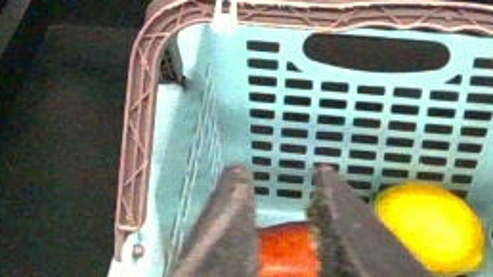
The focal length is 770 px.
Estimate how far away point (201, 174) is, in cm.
52.6
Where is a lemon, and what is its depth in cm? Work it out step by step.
Location: (436, 226)
Edges: (395, 185), (476, 266)
Span in pixels = √((476 − 395)² + (266 − 185)²) = 115 px
Actual span ≈ 8.1 cm
Depth = focal length × actual span / span in pixels = 770 × 8.1 / 115 = 54.2 cm
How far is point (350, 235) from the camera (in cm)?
8.4
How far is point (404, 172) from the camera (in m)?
0.61
